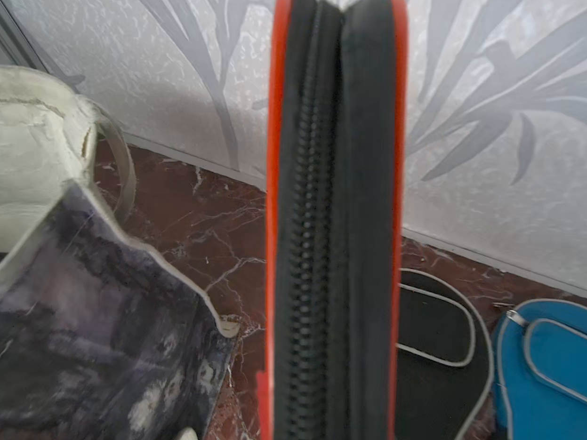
If you measured straight from the blue case seen at (582, 392) to point (154, 85) with a ruler, what would you get? Report lengths in centimetres.
The blue case seen at (582, 392) and point (154, 85) sit about 73.4 cm from each other.
Would you say point (568, 35) is behind point (232, 438), depth-wise, from the camera's view?
no
How far is the blue case seen at (582, 392) from me, looking through this camera? Report lengths in centimetres.
The camera is separated from the blue case seen at (582, 392) by 32.4 cm.
Could you figure out which of point (518, 371) and point (56, 30) is farther away?
From the camera's viewpoint, the farther of point (518, 371) and point (56, 30) is point (56, 30).
